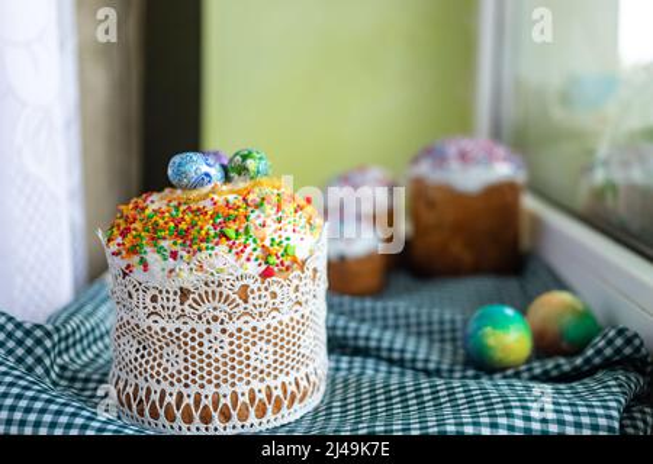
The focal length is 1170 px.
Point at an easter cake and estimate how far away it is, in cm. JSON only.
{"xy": [218, 300], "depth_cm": 65.1}
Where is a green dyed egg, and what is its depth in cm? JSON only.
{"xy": [498, 338], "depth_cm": 76.0}
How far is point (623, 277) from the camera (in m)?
0.776
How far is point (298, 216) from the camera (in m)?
0.679
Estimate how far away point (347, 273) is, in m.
0.984
